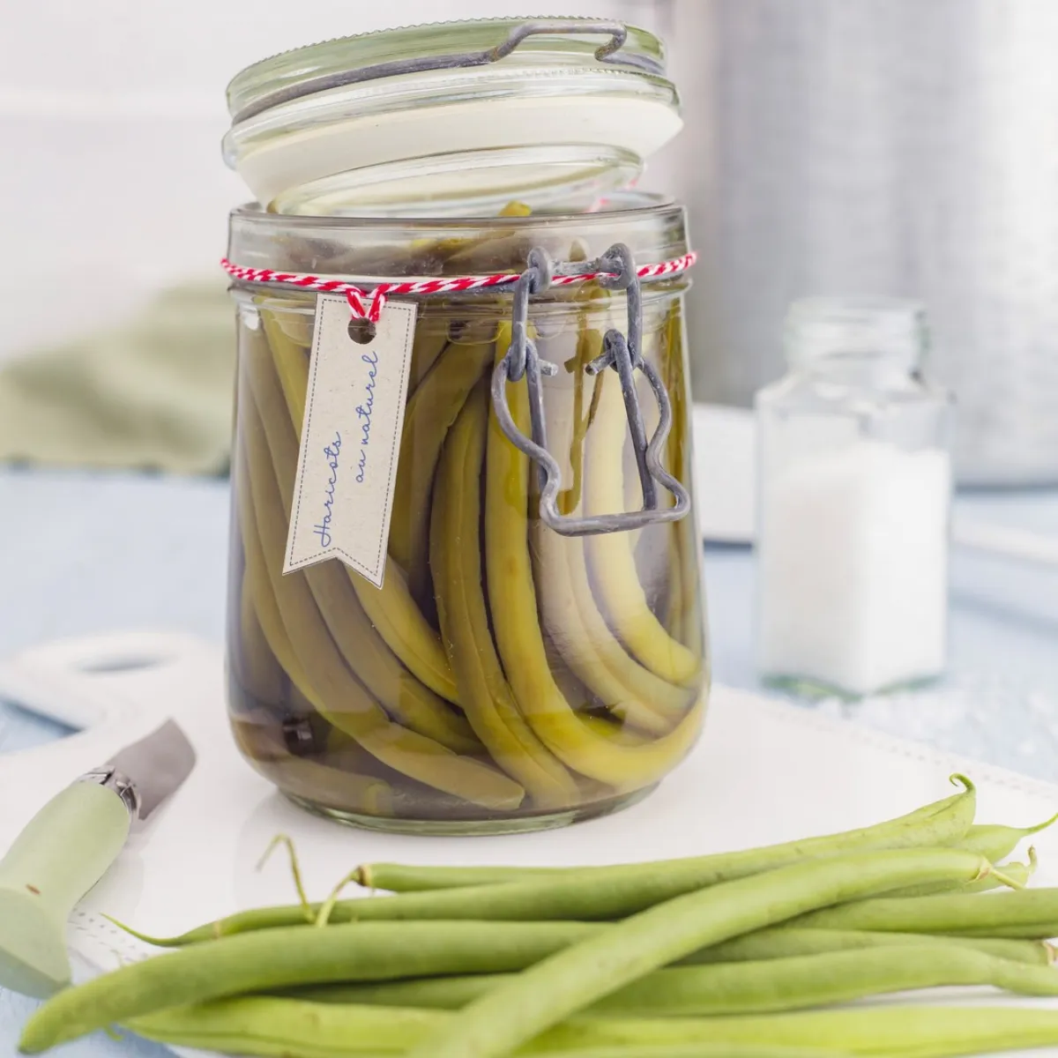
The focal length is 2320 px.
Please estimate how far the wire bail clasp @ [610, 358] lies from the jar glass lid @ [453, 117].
55 millimeters
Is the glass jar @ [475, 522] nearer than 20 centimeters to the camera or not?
nope
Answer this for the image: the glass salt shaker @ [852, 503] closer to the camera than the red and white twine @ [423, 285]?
nope
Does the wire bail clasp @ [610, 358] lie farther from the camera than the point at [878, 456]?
nope
